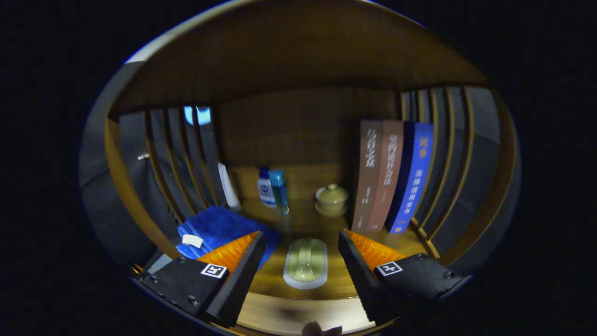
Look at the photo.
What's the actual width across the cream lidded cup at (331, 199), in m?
I'd say 0.072 meters.
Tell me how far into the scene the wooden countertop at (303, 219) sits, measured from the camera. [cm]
Roughly 37.0 centimeters from the viewpoint.
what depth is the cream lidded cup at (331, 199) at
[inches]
13.6 inches from the camera.
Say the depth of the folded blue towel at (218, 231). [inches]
It's 9.7 inches away.
